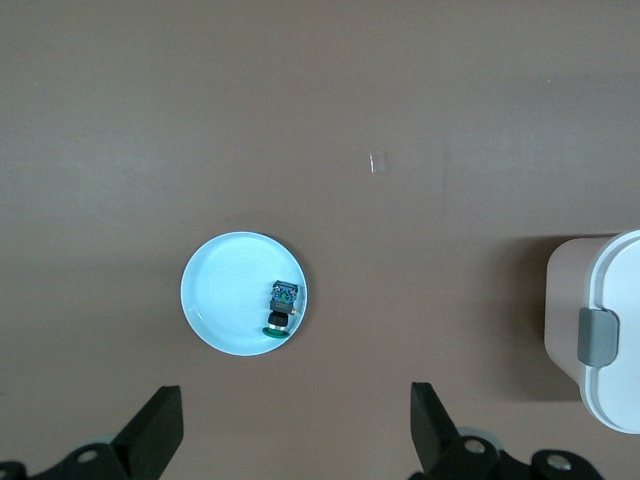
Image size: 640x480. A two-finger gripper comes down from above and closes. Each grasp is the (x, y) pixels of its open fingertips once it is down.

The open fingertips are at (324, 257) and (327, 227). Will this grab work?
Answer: No

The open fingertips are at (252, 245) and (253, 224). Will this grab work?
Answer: Yes

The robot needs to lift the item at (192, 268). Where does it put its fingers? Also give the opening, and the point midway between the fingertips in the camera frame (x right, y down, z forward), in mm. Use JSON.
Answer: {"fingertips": [[263, 309], [296, 338]], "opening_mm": 65, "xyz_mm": [-64, 119, 578]}

